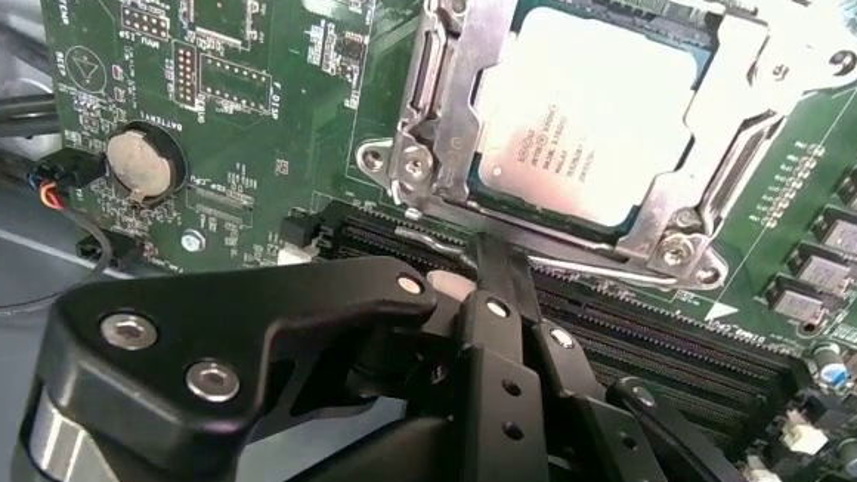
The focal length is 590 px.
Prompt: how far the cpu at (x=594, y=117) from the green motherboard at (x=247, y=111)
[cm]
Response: 9.2

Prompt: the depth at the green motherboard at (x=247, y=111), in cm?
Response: 15.9

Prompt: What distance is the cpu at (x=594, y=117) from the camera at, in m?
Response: 0.133

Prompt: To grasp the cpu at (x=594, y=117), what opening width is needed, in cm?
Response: 4.8

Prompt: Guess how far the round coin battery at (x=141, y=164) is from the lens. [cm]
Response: 16.8

